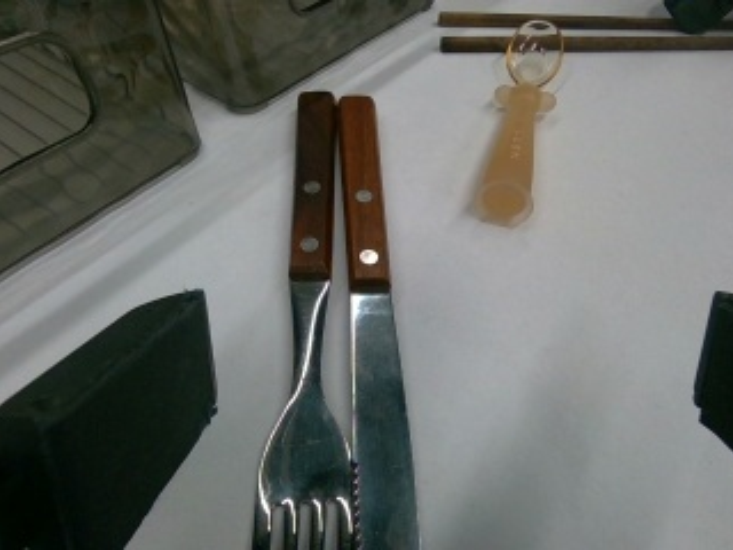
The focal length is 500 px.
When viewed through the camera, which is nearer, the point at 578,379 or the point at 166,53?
the point at 578,379

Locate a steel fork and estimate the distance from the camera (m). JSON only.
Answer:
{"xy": [308, 379], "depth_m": 0.142}

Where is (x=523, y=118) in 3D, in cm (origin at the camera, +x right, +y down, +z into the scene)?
(6.6, -6.6, 20.3)

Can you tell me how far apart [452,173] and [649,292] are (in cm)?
8.6

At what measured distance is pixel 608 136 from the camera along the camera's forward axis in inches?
8.40

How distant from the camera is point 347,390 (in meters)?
0.143

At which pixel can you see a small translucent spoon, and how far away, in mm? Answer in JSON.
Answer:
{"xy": [514, 138], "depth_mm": 192}

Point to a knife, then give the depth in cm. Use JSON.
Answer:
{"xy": [374, 344], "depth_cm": 14.8}

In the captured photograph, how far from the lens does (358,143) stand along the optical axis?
19.4 centimetres

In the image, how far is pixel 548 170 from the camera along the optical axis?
0.200 m

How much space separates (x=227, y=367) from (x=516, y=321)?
0.089 m

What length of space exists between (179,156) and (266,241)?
54 millimetres

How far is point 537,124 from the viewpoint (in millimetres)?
219

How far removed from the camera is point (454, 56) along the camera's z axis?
0.253m

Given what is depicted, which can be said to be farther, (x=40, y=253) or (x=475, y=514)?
(x=40, y=253)

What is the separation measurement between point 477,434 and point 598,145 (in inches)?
5.70

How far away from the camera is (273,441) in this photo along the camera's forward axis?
0.132 meters

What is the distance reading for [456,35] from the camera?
0.878 feet

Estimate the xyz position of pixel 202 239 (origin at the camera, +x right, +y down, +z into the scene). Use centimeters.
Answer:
(-5.6, -1.2, 17.8)

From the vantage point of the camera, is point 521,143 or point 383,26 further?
point 383,26
